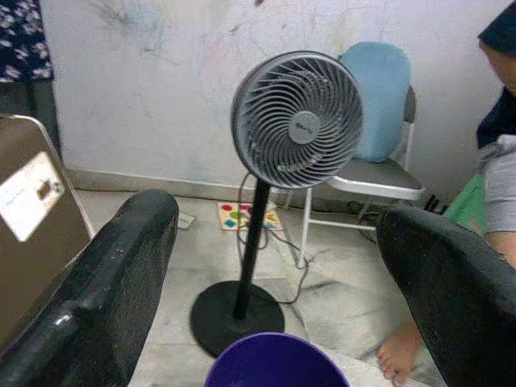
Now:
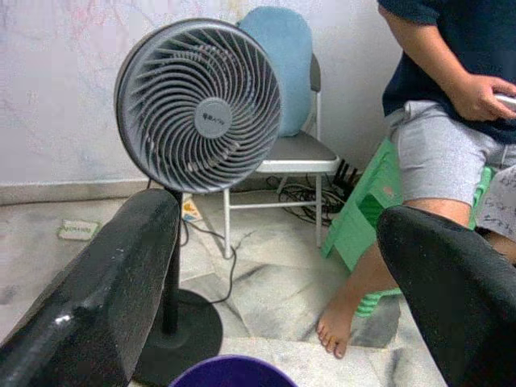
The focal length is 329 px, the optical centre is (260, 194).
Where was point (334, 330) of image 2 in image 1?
[396, 359]
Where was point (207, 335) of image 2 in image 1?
[271, 329]
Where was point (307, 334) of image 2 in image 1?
[366, 355]
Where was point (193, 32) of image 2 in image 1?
[297, 60]
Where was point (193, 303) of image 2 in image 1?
[263, 299]
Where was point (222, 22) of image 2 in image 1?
[322, 53]
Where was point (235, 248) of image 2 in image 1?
[308, 261]
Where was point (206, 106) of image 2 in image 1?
[299, 117]
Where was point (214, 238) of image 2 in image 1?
[290, 248]
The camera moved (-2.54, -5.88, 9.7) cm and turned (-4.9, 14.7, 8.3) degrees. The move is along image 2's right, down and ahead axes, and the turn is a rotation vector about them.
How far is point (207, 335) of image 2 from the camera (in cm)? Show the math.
Same point in image 1: (271, 329)
Lens distortion: small
Without the rotation = (271, 329) rotated by (4.9, -14.7, -8.3) degrees = (204, 302)
Shift in y = 302 - 335 = -33 px
Pixels from centre = 302 - 194 = 108 px
Depth = (focal length * move down - pixels from centre * move ahead) / shift = (329 * (-5.88) - 108 * 9.7) / (-33) = (-1934.52 - 1047.6) / (-33) = -2982.12 / (-33) = 90.4 cm
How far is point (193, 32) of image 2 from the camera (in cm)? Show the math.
Same point in image 1: (297, 60)
Lens distortion: small
Without the rotation = (297, 60) rotated by (4.9, -14.7, -8.3) degrees = (189, 26)
Shift in y = 26 - 32 = -6 px, too small to triangulate
Depth ~ 44.2 cm
